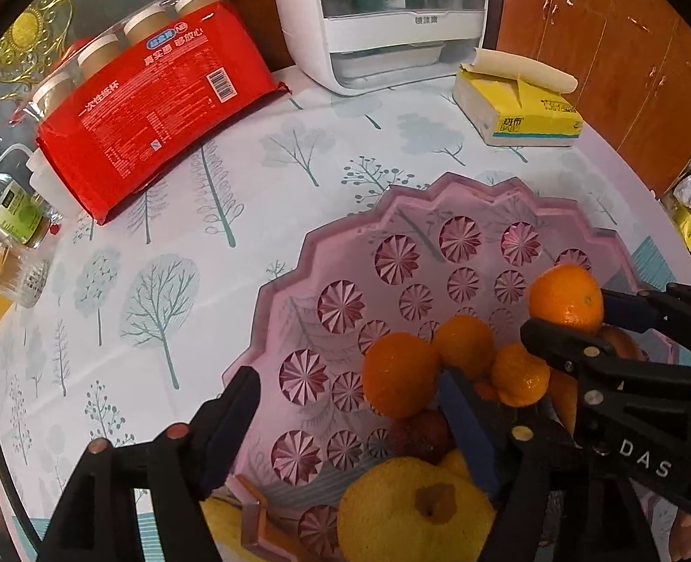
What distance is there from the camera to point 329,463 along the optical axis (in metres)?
0.138

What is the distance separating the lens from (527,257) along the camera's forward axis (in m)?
0.172

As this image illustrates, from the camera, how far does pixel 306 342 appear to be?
0.496 ft

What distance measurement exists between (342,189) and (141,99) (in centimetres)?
24.7

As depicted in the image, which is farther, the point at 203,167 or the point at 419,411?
the point at 203,167

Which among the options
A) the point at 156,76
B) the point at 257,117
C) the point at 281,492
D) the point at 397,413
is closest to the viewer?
the point at 281,492

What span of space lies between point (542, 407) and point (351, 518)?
130 mm

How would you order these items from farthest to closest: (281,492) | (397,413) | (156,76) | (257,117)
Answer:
(257,117) > (156,76) > (397,413) > (281,492)

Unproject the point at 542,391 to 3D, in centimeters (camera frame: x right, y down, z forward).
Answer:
(11.2, 6.1, 13.5)

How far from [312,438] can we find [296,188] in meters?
0.208

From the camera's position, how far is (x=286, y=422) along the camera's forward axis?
134 mm

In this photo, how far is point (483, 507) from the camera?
8.9 cm

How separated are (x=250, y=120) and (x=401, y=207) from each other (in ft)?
0.896

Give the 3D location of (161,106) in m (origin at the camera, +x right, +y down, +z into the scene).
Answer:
(-0.200, -0.194, 0.242)

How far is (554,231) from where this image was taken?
15.9 centimetres

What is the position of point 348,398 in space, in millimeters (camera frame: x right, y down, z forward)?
(2, 65, 159)

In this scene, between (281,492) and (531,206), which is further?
(531,206)

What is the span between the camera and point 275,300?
0.466ft

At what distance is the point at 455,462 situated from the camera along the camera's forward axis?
0.431ft

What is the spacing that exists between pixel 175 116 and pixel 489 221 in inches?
12.86

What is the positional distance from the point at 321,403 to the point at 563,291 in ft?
0.444

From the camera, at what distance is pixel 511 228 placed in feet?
0.555

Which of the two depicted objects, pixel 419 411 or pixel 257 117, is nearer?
pixel 419 411
